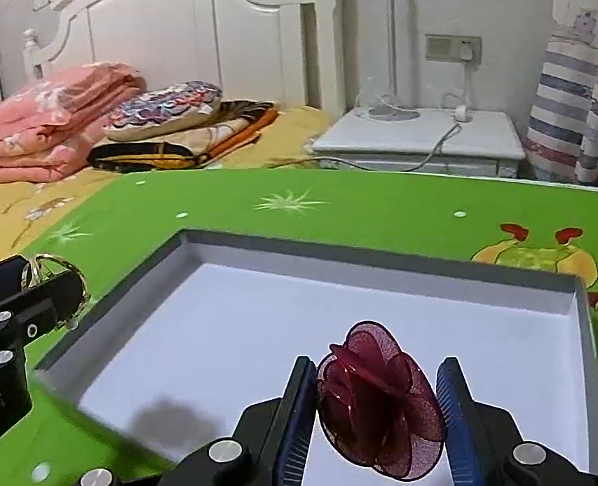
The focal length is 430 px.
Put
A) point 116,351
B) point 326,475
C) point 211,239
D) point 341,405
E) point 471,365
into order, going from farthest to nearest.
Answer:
1. point 211,239
2. point 116,351
3. point 471,365
4. point 326,475
5. point 341,405

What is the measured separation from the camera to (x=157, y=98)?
1.193 meters

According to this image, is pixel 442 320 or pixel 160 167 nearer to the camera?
pixel 442 320

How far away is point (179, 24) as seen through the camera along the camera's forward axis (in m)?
1.392

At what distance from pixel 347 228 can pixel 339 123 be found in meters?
0.942

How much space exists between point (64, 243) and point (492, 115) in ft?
3.918

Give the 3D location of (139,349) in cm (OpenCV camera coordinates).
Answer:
(-10.7, 6.7, 26.5)

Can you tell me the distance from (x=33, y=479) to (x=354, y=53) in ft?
4.488

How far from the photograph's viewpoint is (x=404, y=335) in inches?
9.51

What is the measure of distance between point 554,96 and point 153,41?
4.503 ft

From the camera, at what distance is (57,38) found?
1.591m

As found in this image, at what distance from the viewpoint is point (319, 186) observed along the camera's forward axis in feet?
1.469

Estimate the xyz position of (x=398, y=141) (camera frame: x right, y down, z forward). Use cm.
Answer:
(24.2, -25.5, 103.7)

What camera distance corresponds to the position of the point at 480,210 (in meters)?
0.365

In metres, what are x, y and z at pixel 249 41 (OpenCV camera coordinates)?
(-0.187, -0.676, 1.352)

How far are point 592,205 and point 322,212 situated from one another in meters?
0.265

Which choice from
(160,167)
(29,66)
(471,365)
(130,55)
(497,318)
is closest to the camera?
(471,365)

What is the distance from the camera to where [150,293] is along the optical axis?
30.2 centimetres

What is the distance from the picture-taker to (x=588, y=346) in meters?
0.178

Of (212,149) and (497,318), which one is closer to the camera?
(497,318)

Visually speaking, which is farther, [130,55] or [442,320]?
[130,55]

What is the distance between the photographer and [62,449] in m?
0.202

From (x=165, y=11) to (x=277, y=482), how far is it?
166.8 centimetres
